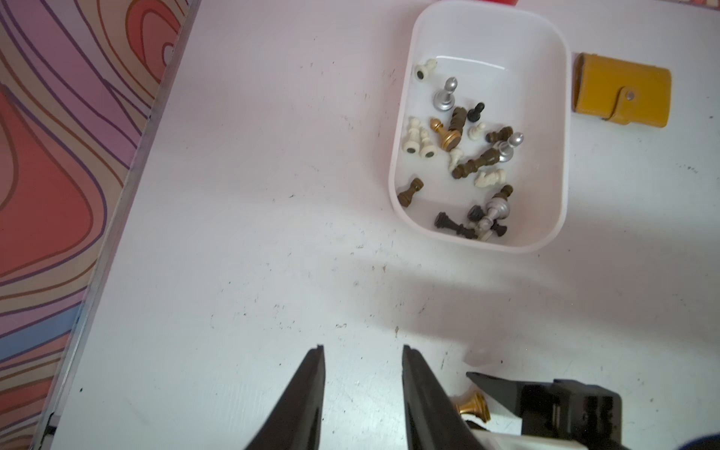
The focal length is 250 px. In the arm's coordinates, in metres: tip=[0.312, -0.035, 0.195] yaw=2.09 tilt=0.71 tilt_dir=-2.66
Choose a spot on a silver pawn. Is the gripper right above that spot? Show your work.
Silver pawn: at (443, 100)
Where the gripper would land: (357, 312)
Gap right in the image ~ 0.106 m
Gap up in the image ~ 0.231 m
Image right, in the arm's axes = (cos(yaw), sin(yaw)) = (cos(2.09), sin(2.09)) = (-0.496, 0.868)
Image up, in the arm's axes = (-sin(yaw), cos(yaw)) = (-0.868, -0.496)
Move = gap right * image right + gap up * image up = 0.106 * (-0.496, 0.868) + 0.231 * (-0.868, -0.496) = (-0.253, -0.023) m
New position = tip + move = (0.312, -0.035) + (-0.253, -0.023) = (0.059, -0.058) m
Length of the move = sqrt((-0.253)**2 + (-0.023)**2) = 0.254 m
Lined up (within 0.02 m)? 0.254 >= 0.02, so no
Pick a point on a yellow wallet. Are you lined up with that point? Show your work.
Yellow wallet: at (621, 91)
Where the gripper would land: (357, 312)
Gap right in the image ~ 0.317 m
Gap up in the image ~ 0.237 m
Image right, in the arm's axes = (cos(yaw), sin(yaw)) = (cos(2.09), sin(2.09)) = (-0.496, 0.868)
Image up, in the arm's axes = (-sin(yaw), cos(yaw)) = (-0.868, -0.496)
Move = gap right * image right + gap up * image up = 0.317 * (-0.496, 0.868) + 0.237 * (-0.868, -0.496) = (-0.363, 0.158) m
New position = tip + move = (0.312, -0.035) + (-0.363, 0.158) = (-0.051, 0.123) m
Length of the move = sqrt((-0.363)**2 + 0.158**2) = 0.396 m
Lined up (within 0.02 m)? 0.396 >= 0.02, so no
